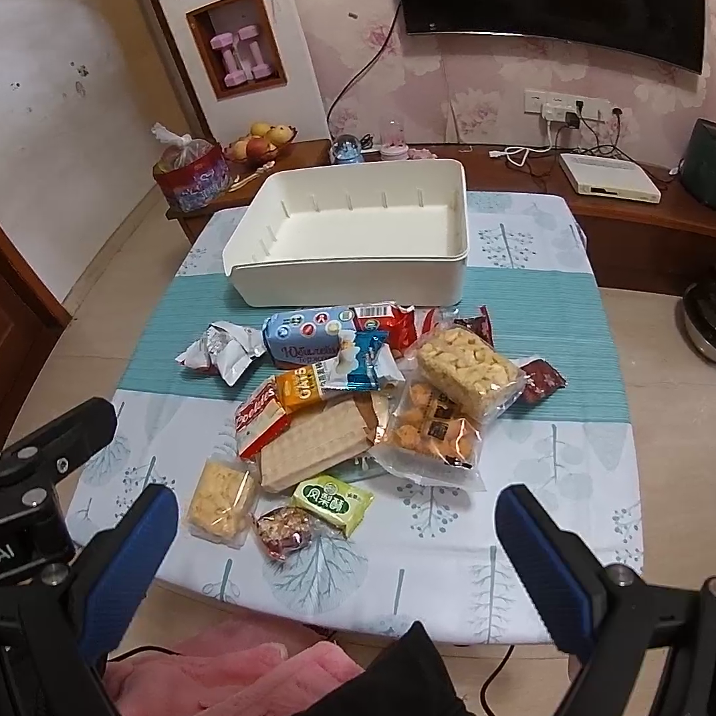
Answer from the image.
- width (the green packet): 0.04 m.
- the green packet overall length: 0.06 m.
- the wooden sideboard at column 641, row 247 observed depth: 1.05 m.
